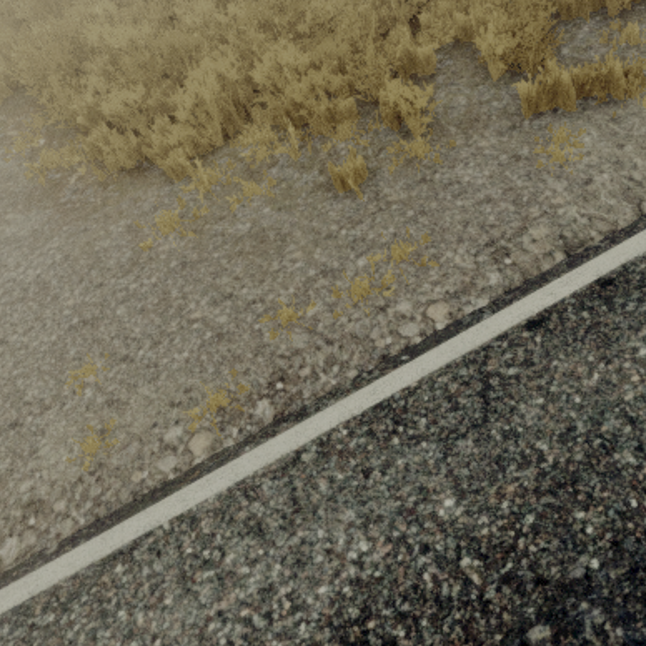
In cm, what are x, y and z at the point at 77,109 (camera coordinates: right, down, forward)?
(-297, -262, 709)

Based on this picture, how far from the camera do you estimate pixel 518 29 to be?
207 inches

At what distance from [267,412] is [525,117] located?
353 cm

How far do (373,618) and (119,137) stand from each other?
5.73m

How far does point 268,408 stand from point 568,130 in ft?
11.3

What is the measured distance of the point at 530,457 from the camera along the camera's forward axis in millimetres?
2947

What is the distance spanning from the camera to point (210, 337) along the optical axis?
4.52m

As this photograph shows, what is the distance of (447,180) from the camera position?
185 inches

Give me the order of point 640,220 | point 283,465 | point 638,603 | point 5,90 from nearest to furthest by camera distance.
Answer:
point 638,603, point 283,465, point 640,220, point 5,90

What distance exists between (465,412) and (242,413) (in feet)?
5.41

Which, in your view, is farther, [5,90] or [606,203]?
[5,90]

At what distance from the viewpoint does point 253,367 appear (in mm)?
4211

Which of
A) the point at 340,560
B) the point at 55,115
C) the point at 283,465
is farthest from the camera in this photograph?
the point at 55,115

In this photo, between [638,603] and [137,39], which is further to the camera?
[137,39]

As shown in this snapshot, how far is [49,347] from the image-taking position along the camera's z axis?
504 cm

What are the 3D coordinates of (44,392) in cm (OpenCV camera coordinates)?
(-229, 59, 475)

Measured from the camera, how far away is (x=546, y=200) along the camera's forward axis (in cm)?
423

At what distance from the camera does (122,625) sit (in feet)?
10.5

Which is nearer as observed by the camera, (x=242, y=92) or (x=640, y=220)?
(x=640, y=220)

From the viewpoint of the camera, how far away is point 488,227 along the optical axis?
4258 millimetres

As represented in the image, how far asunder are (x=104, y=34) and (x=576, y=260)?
273 inches

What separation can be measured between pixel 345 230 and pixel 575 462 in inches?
109

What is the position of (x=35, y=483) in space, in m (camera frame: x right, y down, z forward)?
(-2.11, 1.21, 4.24)
